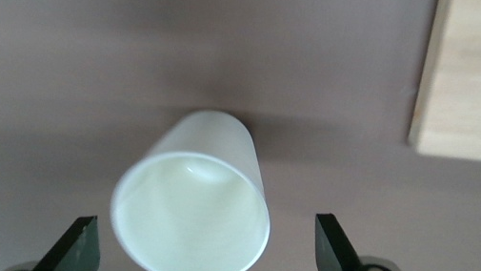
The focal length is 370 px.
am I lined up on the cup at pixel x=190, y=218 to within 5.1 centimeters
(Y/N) Y
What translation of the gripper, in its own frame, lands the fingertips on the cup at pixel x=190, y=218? 14 millimeters left; 26 millimeters down; 55 millimeters forward
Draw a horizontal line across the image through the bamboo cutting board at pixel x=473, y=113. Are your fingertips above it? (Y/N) N
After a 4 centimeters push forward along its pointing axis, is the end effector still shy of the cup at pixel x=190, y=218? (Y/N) Y
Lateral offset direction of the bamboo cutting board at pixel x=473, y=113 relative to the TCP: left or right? right
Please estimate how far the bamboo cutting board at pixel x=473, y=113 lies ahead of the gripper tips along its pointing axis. 55 millimeters
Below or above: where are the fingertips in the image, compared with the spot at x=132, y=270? above
